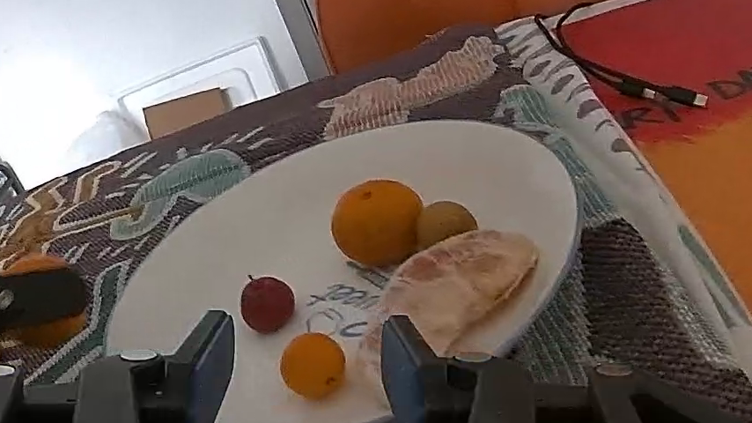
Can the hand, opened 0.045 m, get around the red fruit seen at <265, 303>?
Yes.
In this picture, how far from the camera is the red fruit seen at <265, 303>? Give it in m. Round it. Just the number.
0.28
